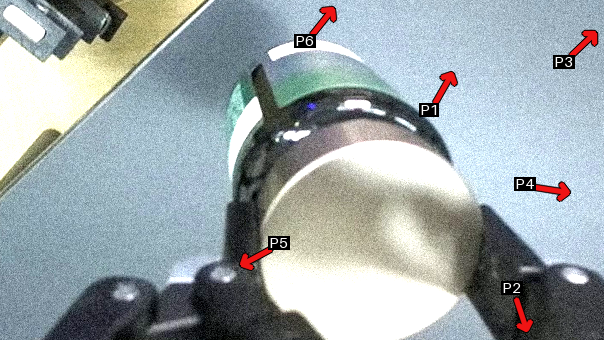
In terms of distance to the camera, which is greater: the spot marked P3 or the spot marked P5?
the spot marked P3
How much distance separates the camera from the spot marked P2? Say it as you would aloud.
five inches
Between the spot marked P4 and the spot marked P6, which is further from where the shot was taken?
the spot marked P4
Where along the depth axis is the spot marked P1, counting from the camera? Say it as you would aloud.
fourteen inches
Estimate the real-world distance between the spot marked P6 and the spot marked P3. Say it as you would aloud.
six inches
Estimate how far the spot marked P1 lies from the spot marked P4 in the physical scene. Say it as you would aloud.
four inches
